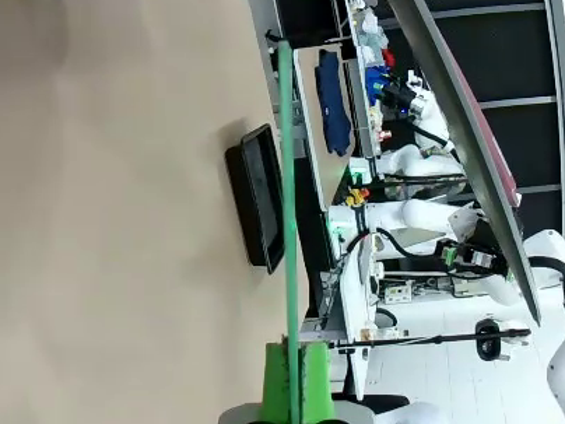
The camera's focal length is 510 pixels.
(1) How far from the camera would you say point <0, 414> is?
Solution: That's 24.6 centimetres.
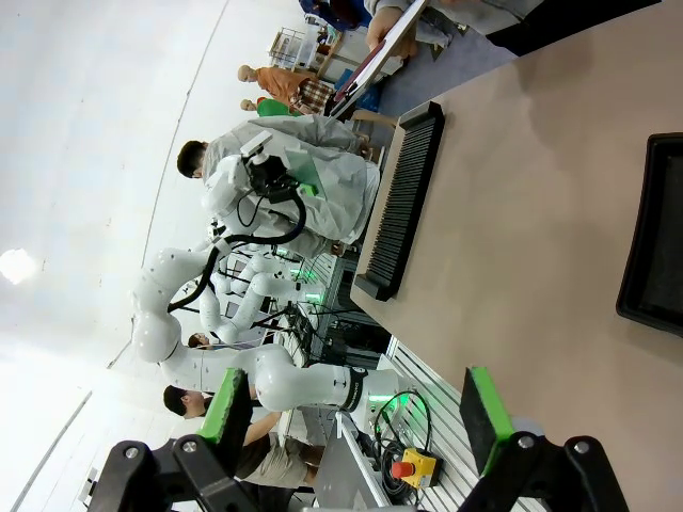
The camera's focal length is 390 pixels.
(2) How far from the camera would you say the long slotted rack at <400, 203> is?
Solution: That's 93.1 centimetres.
